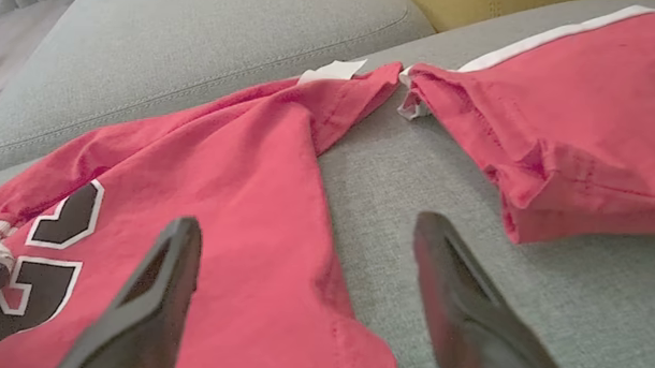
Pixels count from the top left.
- pixel (393, 271) depth estimate (meters): 0.208
- more remote of pixel (564, 99) and pixel (635, 312): pixel (564, 99)
- pixel (591, 321) distance to camera (meters): 0.178
- pixel (490, 318) camera depth (meters): 0.083
